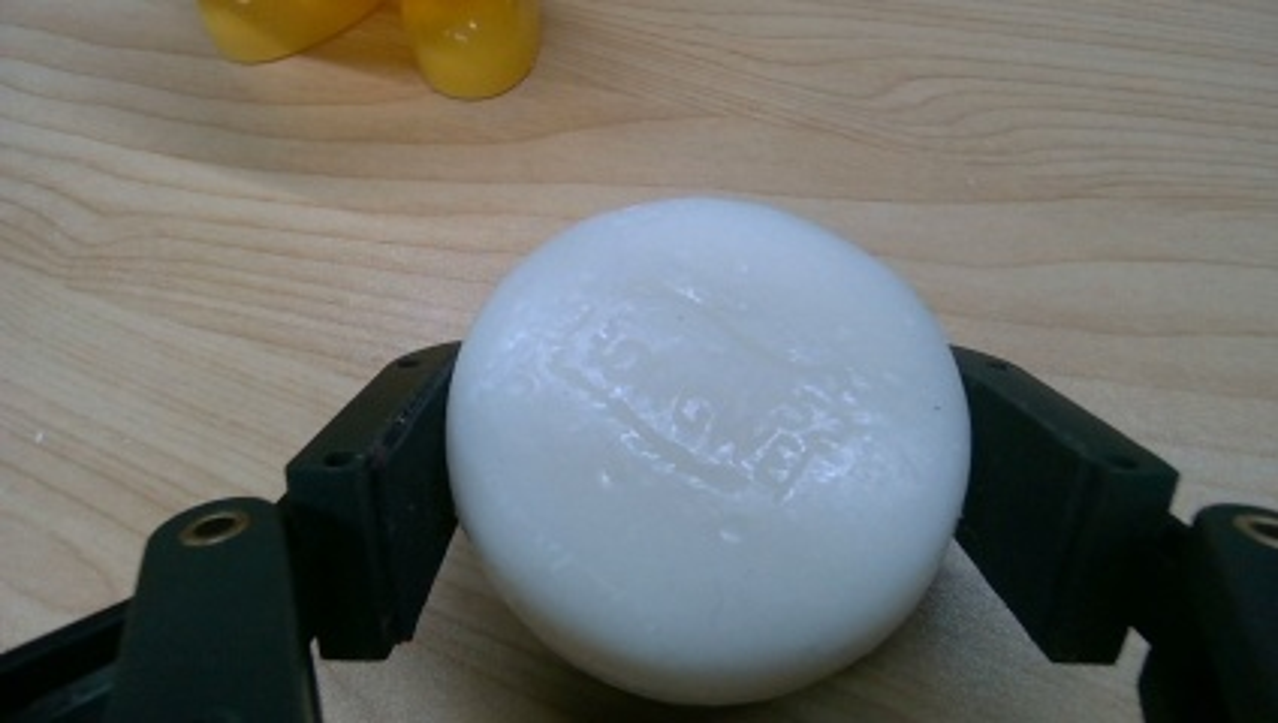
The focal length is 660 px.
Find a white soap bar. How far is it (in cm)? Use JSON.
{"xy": [706, 405], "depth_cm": 7.3}
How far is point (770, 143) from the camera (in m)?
0.15
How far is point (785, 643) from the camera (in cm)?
6.5
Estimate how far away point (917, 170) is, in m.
0.14
